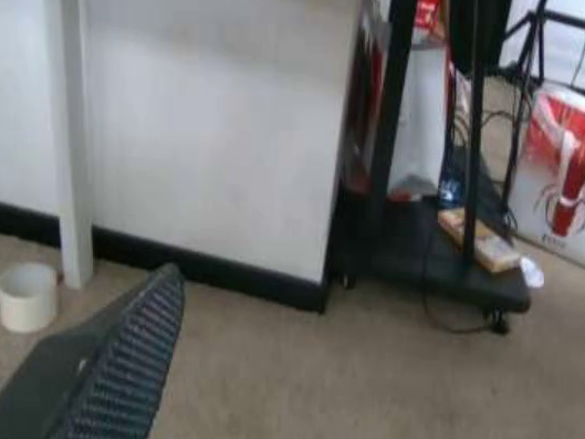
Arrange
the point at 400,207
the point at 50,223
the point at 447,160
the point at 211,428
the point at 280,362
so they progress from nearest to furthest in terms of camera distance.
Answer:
1. the point at 211,428
2. the point at 280,362
3. the point at 50,223
4. the point at 400,207
5. the point at 447,160

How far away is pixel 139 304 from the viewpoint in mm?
102

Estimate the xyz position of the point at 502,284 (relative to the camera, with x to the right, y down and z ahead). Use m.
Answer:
(0.429, 0.101, 1.051)

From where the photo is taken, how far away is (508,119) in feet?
7.195

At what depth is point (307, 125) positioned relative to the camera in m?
0.917

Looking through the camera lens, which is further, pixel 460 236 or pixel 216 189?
pixel 460 236

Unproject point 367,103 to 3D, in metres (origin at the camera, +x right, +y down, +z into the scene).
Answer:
(0.172, -0.191, 1.185)

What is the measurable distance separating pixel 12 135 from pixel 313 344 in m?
0.607

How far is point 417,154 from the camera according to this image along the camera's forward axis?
1.123 m

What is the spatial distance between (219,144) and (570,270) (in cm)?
92.4

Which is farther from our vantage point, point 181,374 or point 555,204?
point 555,204

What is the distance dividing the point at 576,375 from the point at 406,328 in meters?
0.341

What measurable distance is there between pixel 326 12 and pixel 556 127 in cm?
75.1

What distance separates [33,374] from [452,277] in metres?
1.032

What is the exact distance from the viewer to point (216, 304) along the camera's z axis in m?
1.015

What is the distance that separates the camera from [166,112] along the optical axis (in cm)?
95.6

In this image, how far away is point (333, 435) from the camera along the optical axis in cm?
81.5

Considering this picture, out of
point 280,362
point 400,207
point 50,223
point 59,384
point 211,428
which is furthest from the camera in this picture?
point 400,207

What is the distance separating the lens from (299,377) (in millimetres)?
897

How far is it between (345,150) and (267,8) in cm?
38.5

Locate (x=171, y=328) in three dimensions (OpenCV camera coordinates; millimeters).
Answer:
(-24, 17, 115)

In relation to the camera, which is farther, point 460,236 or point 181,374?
point 460,236

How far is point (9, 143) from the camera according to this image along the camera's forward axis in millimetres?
1032
